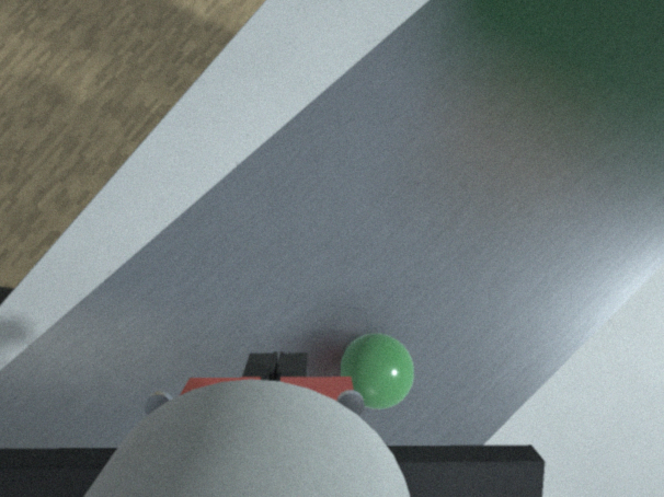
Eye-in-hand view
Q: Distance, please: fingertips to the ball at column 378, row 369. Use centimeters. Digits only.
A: 9.9
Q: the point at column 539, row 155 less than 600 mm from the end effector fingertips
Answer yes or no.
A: Yes
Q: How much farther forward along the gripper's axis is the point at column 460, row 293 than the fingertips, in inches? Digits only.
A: 5.0
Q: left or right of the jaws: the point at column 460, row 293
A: right
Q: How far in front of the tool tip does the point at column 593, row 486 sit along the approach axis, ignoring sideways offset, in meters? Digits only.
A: 0.087
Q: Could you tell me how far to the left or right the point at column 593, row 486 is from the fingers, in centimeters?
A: right: 16.4
